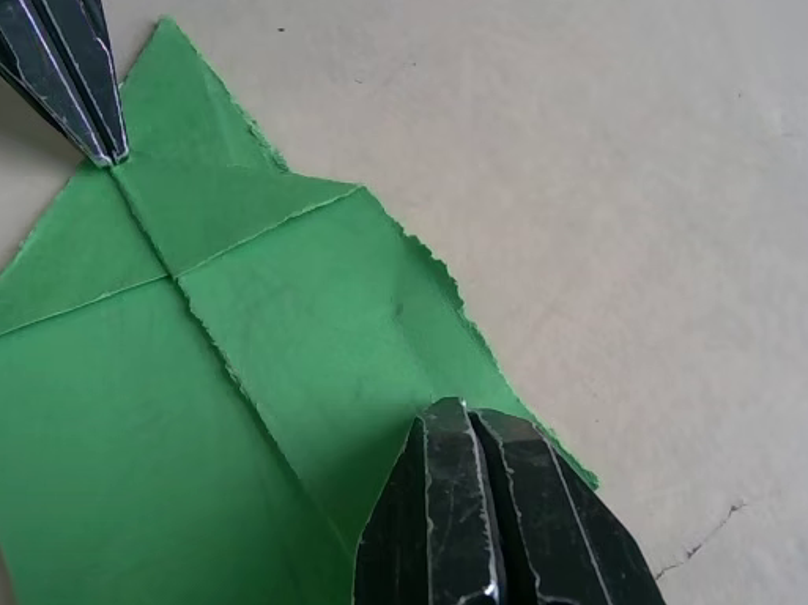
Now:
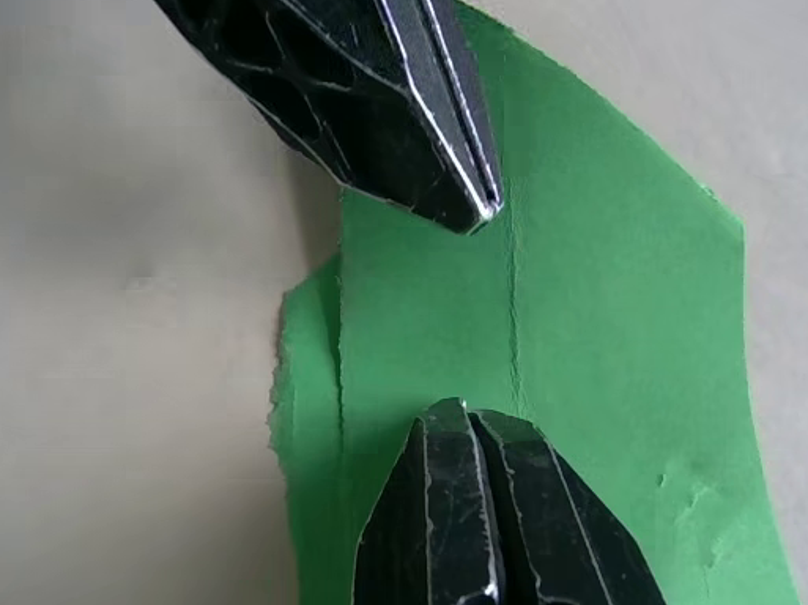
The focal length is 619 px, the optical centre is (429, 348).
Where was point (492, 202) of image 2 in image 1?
moved
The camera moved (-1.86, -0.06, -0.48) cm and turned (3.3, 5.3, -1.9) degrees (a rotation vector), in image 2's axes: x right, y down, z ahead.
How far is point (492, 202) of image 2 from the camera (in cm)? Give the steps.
Match in image 1: it moved, so can't triangulate
Estimated depth ≈ 8.5 cm
